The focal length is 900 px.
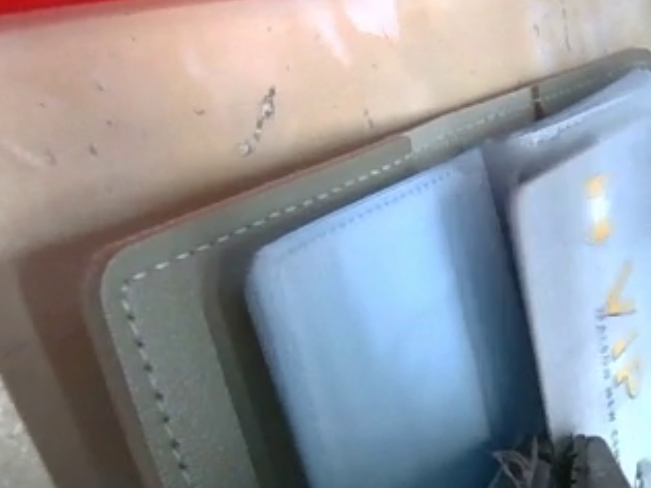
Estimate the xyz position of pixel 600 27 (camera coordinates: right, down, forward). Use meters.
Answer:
(0.061, -0.048, 0.195)

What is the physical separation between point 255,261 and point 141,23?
0.106 ft

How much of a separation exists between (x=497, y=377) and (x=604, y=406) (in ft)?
0.084

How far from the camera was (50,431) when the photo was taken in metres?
0.104

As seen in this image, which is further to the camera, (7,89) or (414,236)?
(414,236)

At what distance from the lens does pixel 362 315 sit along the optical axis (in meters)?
0.117

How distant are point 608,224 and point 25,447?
0.313ft

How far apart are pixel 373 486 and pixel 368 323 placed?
2.1 cm

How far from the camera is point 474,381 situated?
0.131 m

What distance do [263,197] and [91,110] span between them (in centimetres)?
2.1

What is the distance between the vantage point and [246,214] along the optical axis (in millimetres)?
115

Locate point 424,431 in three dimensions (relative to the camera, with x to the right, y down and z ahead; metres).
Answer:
(0.014, 0.026, 0.122)

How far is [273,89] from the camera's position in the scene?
0.130 m

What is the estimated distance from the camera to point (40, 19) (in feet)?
0.357

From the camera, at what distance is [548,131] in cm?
14.5

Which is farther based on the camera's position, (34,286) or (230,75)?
(230,75)

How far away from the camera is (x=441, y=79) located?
0.508 ft

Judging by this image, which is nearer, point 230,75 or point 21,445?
point 21,445

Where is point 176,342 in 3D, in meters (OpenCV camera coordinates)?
(-0.015, 0.011, 0.104)

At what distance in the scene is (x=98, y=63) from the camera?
11.3cm

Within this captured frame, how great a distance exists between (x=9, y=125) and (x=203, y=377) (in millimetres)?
33
